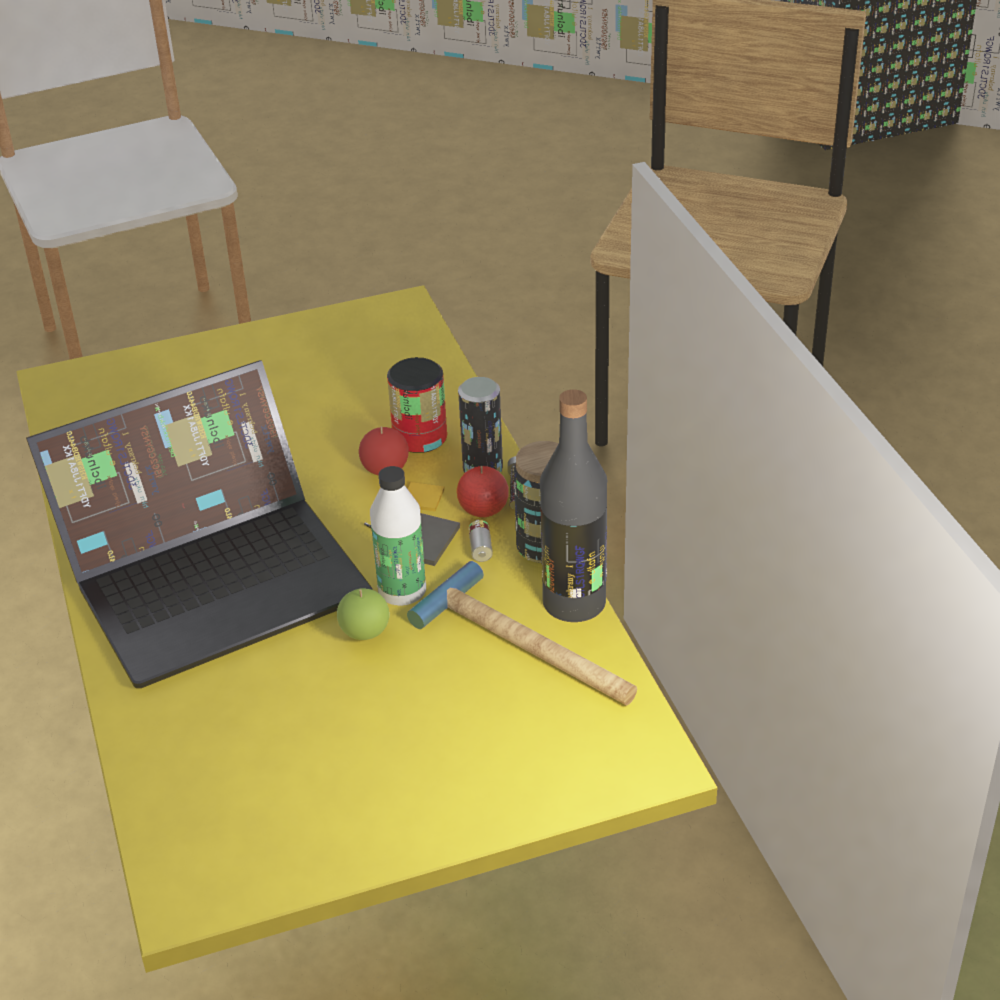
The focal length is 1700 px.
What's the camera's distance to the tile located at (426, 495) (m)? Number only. 2.19
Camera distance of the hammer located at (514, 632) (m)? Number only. 1.96
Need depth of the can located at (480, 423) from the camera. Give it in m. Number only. 2.15
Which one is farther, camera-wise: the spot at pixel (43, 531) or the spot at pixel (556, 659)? spot at pixel (43, 531)
